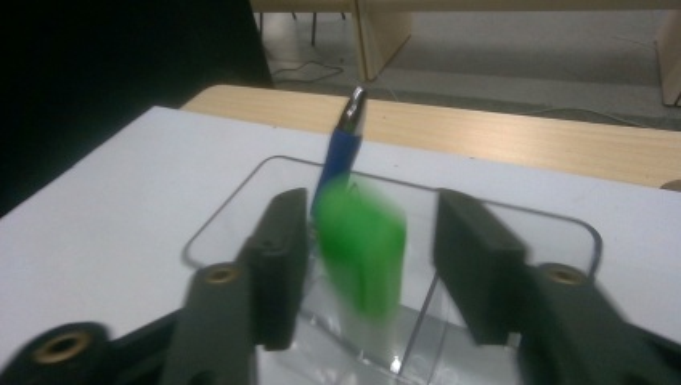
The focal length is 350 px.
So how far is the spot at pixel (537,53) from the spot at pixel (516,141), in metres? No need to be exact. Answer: 1.7 metres
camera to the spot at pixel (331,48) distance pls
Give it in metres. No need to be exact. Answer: 2.1 metres
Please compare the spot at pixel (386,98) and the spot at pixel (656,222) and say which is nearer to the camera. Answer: the spot at pixel (656,222)
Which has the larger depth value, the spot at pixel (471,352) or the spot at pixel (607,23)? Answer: the spot at pixel (607,23)
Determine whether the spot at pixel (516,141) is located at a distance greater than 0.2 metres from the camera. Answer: yes
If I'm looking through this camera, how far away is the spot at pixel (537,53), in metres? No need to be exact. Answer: 1.7 metres
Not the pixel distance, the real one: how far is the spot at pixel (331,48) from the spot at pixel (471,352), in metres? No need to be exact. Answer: 2.2 metres
